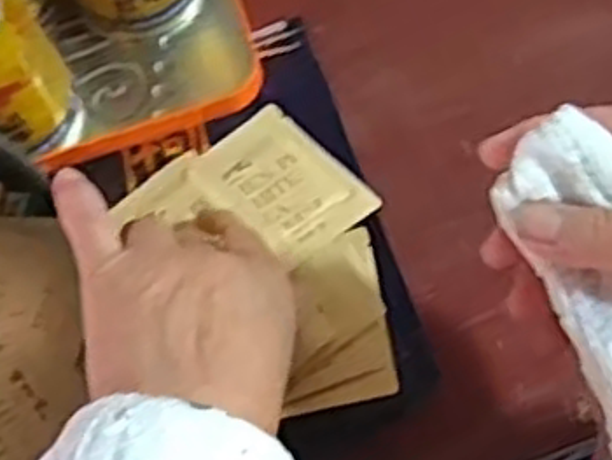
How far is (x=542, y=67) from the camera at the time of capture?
1.624 feet

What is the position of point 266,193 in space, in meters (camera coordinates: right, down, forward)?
(-0.017, -0.016, 0.475)

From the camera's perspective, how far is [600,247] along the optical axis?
0.317m

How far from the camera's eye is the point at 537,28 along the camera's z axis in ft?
1.653

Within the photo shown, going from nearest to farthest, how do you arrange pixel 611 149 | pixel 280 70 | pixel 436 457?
pixel 611 149, pixel 436 457, pixel 280 70

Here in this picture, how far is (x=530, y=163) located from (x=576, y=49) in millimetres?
191

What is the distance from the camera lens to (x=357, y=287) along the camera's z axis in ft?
1.482

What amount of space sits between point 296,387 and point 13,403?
0.112 m

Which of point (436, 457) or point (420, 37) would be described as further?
point (420, 37)

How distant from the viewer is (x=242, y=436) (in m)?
0.332

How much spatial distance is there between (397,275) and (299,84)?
0.109 meters

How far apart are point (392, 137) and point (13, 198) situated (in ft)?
0.551

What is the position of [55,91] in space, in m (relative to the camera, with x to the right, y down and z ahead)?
(-0.112, -0.061, 0.501)

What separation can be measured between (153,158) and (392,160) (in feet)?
0.365

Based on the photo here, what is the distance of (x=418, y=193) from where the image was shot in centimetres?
47.7

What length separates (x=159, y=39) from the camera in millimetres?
525

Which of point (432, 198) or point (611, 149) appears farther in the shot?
point (432, 198)

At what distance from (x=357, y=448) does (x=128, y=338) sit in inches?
5.28

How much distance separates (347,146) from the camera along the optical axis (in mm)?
490

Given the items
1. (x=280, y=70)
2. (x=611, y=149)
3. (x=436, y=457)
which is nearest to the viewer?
(x=611, y=149)

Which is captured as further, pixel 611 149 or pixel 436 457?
pixel 436 457

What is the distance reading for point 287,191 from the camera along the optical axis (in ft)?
1.561

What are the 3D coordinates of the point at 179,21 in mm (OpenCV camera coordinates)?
(-59, -99, 528)
